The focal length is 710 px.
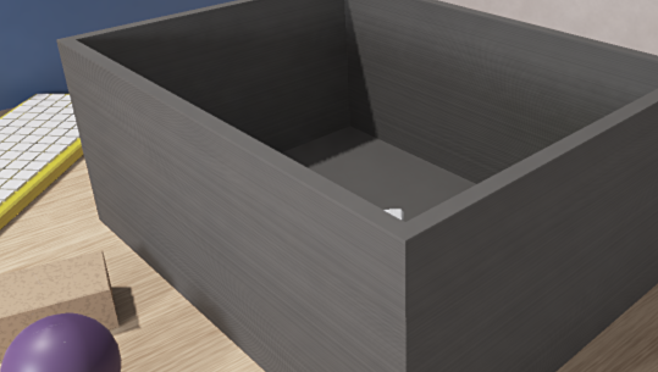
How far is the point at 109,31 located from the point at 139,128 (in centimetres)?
13.6

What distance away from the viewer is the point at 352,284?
0.356m

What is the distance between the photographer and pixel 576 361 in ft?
1.541

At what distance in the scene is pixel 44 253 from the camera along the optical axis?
24.70 inches

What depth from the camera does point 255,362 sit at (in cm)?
49.3

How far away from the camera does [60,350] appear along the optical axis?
42.6cm

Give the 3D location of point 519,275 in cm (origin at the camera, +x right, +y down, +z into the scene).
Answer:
(10.5, 4.9, 38.4)

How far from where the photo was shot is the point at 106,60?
1.757 ft

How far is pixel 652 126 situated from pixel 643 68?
8.5cm

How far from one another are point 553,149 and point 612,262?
13.3cm

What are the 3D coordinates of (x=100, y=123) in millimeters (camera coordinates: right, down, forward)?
(-177, -49, 572)

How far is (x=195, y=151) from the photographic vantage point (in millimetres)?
448

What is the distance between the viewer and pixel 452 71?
651 mm

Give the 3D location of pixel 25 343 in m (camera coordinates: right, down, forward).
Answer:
(-0.173, 0.090, 0.431)

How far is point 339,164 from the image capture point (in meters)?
0.731
